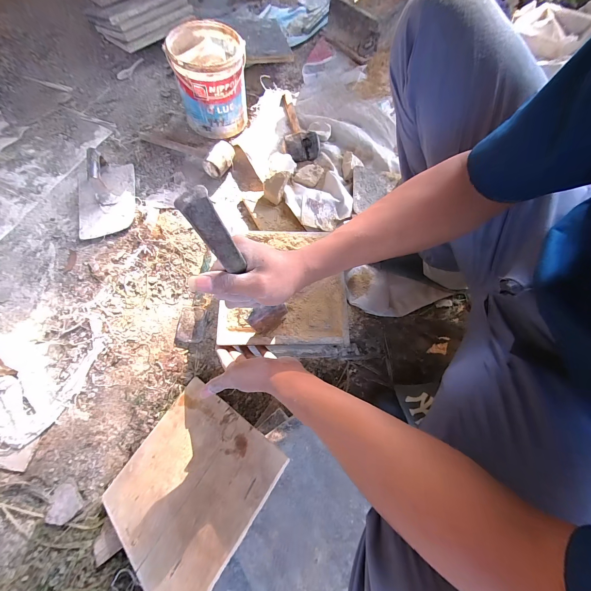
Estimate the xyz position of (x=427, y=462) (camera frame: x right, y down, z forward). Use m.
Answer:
(0.110, 0.139, 0.228)

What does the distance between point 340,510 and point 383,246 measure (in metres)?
0.412

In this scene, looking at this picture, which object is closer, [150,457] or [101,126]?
[150,457]

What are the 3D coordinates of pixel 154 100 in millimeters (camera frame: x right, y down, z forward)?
(-430, -596, 833)

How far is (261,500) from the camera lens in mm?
388

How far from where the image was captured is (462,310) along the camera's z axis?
0.616m

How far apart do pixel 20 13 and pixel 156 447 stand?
1.510m

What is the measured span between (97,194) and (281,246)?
53.4 cm

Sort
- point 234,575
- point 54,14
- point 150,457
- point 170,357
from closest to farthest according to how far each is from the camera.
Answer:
1. point 234,575
2. point 150,457
3. point 170,357
4. point 54,14

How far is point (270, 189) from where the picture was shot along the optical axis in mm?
678

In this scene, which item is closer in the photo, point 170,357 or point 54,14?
point 170,357

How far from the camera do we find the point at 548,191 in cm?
26.1

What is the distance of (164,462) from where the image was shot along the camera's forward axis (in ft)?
1.534

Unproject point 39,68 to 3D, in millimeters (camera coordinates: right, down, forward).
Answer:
(-805, -713, 857)

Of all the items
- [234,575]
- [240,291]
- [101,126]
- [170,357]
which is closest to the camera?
[240,291]

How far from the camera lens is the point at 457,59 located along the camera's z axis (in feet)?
1.157

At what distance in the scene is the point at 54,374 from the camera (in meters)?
0.545

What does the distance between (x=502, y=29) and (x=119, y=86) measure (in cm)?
100.0

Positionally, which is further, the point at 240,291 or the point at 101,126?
the point at 101,126

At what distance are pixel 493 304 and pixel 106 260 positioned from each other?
30.61 inches

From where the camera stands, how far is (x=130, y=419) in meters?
0.532

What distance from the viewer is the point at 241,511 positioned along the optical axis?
385 millimetres

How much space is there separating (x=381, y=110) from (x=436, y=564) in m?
1.037
